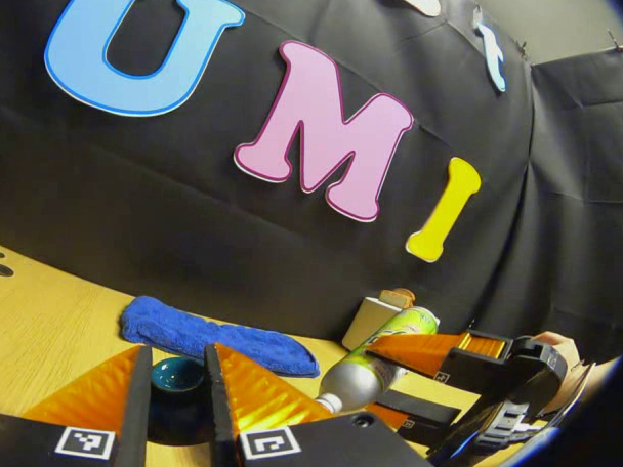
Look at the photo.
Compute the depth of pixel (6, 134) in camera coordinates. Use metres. Roughly 0.345 metres from the viewpoint.
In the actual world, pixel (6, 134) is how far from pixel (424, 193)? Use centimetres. Estimated: 89.3 centimetres.
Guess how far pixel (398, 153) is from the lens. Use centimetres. Depth: 71.6 centimetres.
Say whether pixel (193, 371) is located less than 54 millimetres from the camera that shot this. no
